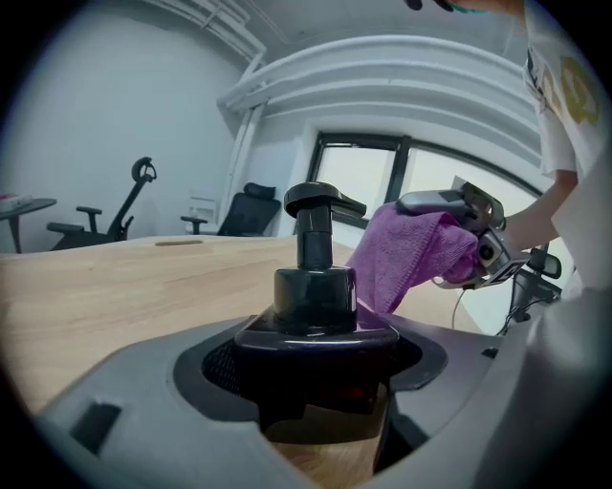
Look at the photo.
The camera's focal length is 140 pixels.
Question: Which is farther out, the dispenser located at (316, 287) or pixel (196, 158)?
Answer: Pixel (196, 158)

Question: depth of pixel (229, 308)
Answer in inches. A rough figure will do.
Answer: 6 in

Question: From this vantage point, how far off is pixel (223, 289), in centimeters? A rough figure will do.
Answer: 18 cm

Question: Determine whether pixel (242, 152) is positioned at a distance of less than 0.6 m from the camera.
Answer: No

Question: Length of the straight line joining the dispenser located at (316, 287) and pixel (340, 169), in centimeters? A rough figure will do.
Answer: 153 cm

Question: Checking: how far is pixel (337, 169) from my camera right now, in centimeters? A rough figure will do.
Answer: 137 cm

